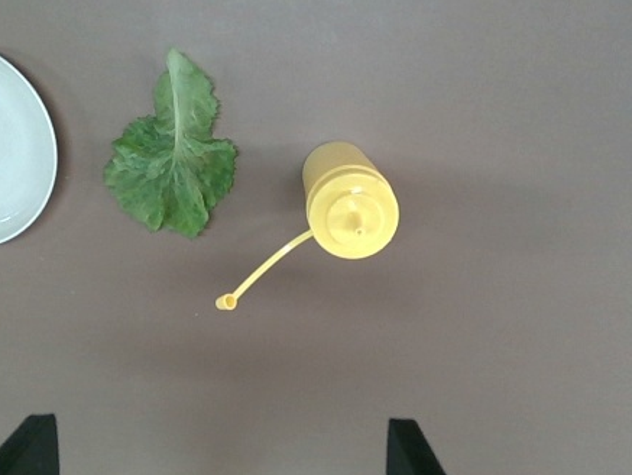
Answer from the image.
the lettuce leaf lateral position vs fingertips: Left 0.073m.
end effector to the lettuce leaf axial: 0.372m.
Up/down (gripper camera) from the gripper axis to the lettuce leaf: Up.
